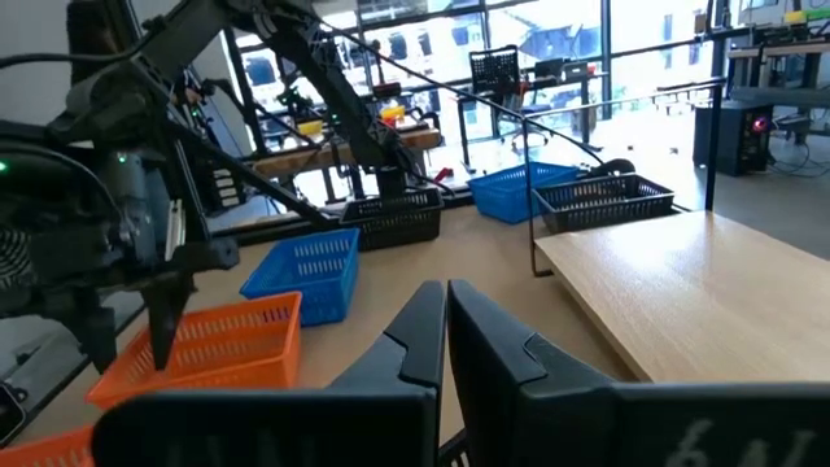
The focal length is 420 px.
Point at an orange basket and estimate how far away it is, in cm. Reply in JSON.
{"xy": [235, 352], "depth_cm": 43.8}
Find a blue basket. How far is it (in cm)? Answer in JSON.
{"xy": [309, 265], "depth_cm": 58.4}
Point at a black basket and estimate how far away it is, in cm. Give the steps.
Pixel: (396, 221)
Endpoints: (356, 226), (439, 213)
Size in the image = sqrt((439 - 356)^2 + (226 - 213)^2) = 84 px
Actual size: about 13.0 cm
Depth = focal length * actual size / size in the image = 420 * 13.0 / 84 = 65.0 cm
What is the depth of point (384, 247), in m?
0.657
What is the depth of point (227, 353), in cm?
43.7
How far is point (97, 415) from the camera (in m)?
0.383
